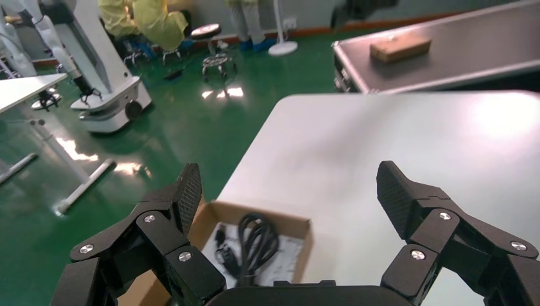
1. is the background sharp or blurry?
the background looks a bit blurry.
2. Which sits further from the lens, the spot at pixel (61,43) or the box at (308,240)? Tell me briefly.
The spot at pixel (61,43) is the farther one.
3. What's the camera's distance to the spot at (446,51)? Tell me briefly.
The depth is 1.34 metres.
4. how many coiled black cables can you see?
there's one coiled black cable.
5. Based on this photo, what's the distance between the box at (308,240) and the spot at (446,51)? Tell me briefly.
It's about 1.40 metres.
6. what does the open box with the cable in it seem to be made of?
brown cardboard
